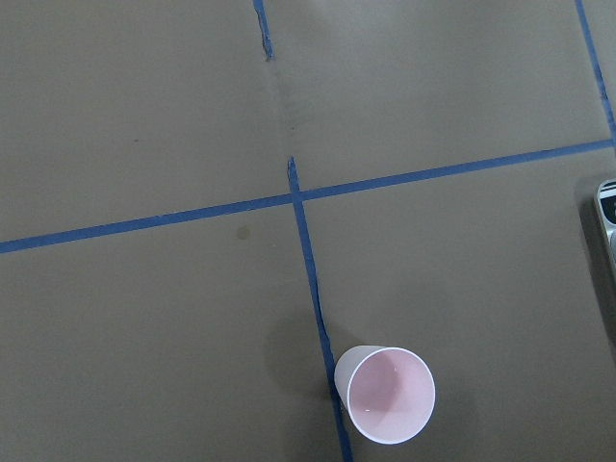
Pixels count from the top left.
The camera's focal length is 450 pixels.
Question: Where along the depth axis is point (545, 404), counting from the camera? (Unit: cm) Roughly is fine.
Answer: Point (545, 404) sits about 48 centimeters away.

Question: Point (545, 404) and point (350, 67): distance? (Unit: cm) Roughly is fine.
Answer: Close to 42 centimeters.

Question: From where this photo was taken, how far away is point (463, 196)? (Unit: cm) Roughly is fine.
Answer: I'd estimate 49 centimeters.

